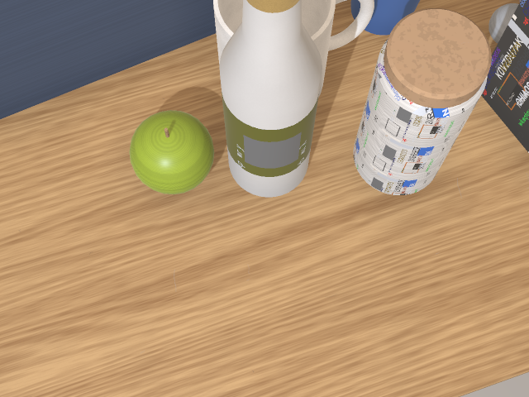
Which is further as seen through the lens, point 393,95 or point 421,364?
point 421,364

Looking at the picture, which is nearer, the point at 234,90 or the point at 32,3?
the point at 234,90

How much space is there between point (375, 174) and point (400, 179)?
1.9 cm

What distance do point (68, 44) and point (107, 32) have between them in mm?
29

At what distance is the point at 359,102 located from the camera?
23.37 inches

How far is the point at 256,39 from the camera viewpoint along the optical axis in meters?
0.396

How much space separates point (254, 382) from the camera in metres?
0.519

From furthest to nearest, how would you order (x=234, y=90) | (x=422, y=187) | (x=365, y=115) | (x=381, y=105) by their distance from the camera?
(x=422, y=187) > (x=365, y=115) > (x=381, y=105) > (x=234, y=90)

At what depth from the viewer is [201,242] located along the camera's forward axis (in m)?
0.553

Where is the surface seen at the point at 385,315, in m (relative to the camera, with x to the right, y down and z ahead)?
(0.085, 0.082, 0.536)

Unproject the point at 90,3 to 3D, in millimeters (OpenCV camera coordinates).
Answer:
(-117, -130, 514)

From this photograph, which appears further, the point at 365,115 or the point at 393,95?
the point at 365,115

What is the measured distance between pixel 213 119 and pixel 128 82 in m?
0.074

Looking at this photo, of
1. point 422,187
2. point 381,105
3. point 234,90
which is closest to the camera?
point 234,90

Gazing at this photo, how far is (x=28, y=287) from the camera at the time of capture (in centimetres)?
54.1

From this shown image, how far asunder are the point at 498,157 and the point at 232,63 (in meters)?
0.250

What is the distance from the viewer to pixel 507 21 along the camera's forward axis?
0.584 metres

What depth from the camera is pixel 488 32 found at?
0.616m

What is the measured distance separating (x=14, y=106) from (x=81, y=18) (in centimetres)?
10.1

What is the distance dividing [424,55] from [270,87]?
90 mm

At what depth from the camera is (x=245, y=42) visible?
408 millimetres

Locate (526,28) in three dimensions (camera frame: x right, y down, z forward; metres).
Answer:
(0.171, -0.111, 0.500)

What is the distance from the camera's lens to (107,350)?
0.526 m
